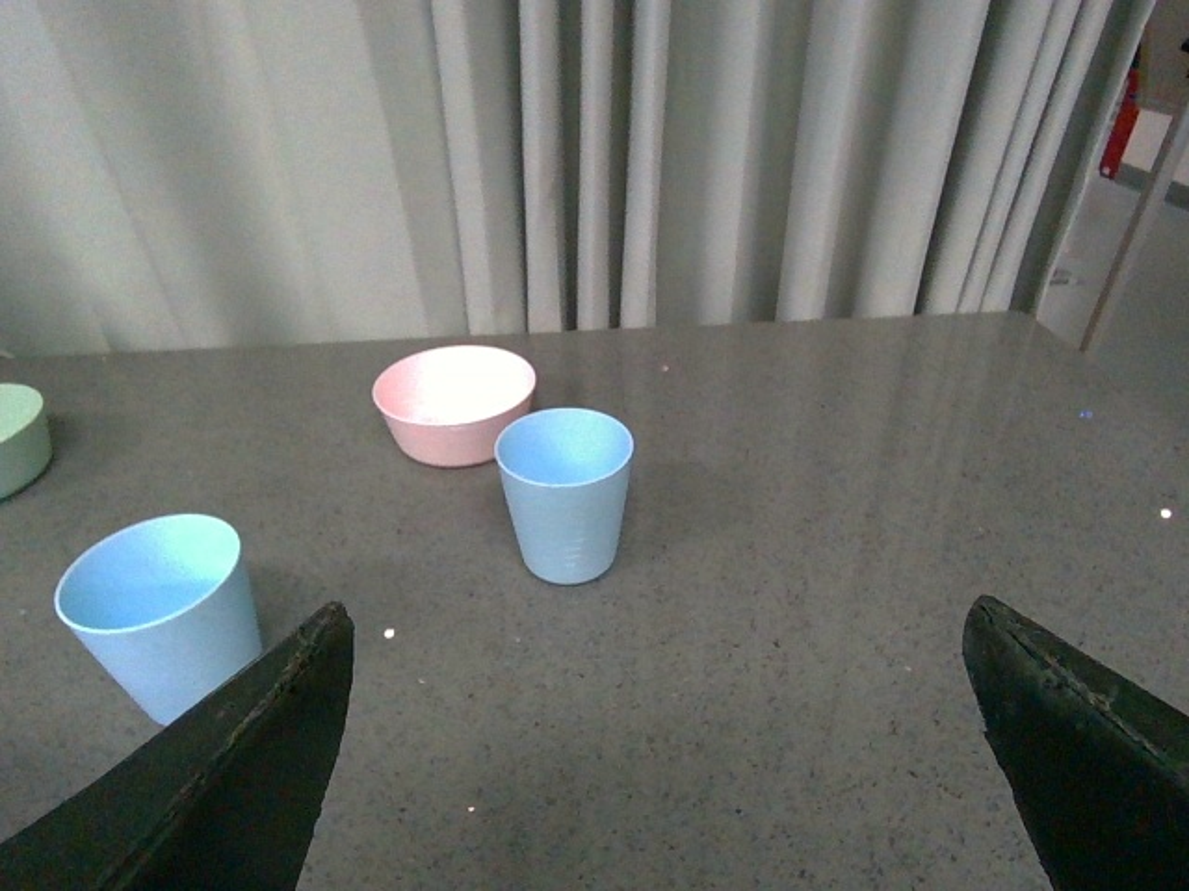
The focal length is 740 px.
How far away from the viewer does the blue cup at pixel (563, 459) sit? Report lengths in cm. 45.0 cm, roughly.
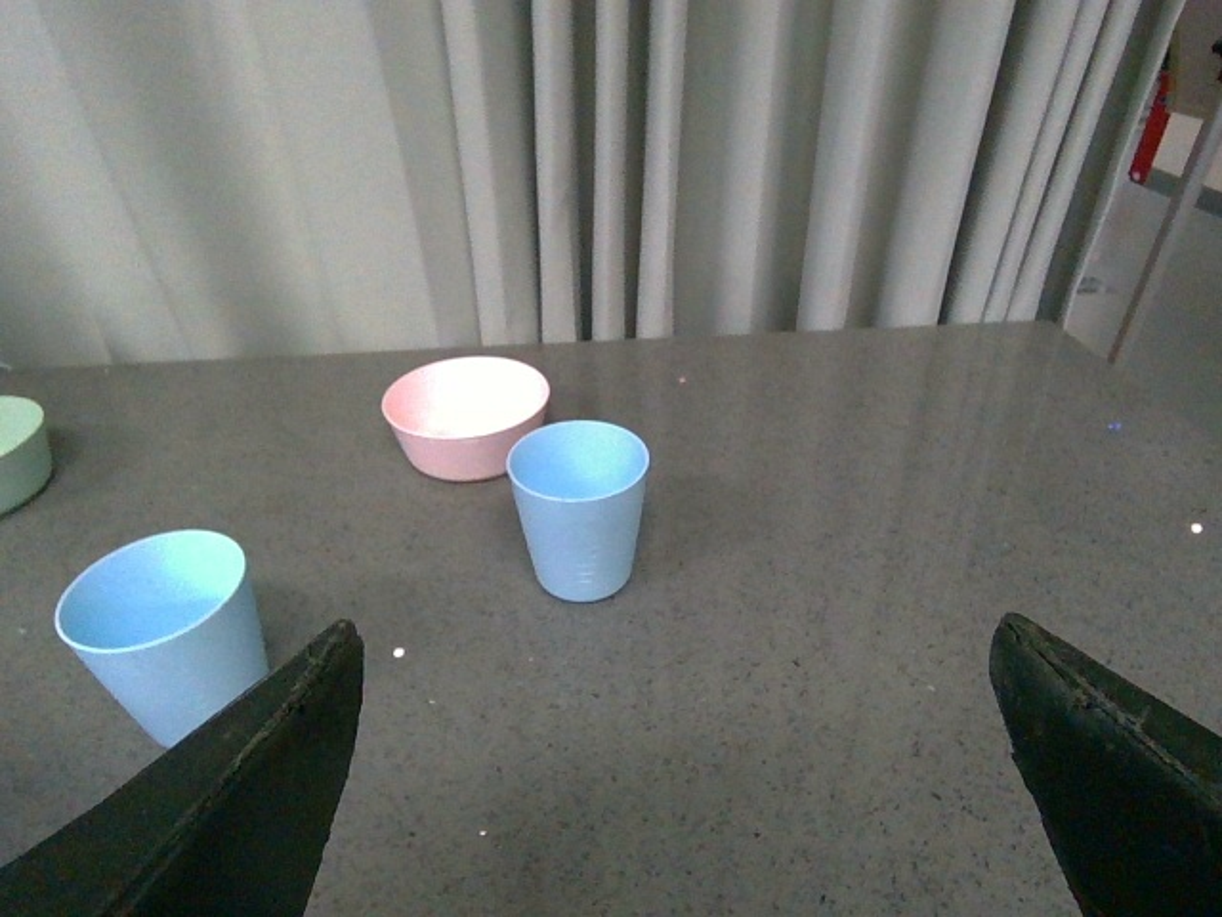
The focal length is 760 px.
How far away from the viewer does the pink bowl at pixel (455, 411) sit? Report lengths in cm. 59.4 cm, roughly.
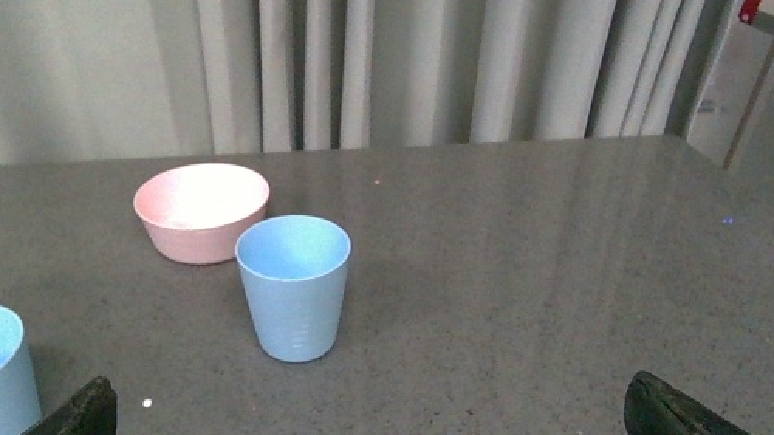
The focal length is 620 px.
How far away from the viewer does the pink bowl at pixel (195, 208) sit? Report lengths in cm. 59.5 cm, roughly.
